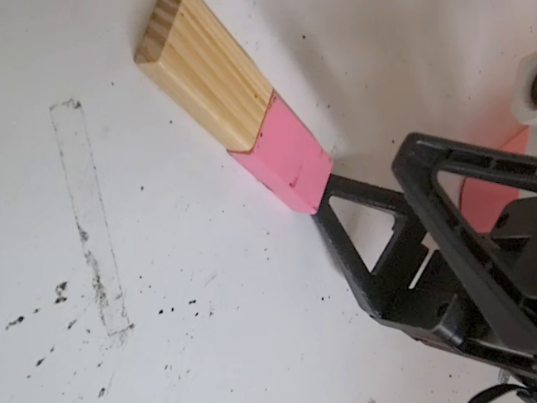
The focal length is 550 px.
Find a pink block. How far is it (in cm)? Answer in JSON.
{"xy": [290, 162], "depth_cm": 25.5}
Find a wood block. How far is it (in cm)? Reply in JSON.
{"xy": [191, 55], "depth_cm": 20.1}
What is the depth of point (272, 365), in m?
0.30
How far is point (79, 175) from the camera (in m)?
0.19
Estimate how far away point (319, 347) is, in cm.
33.5
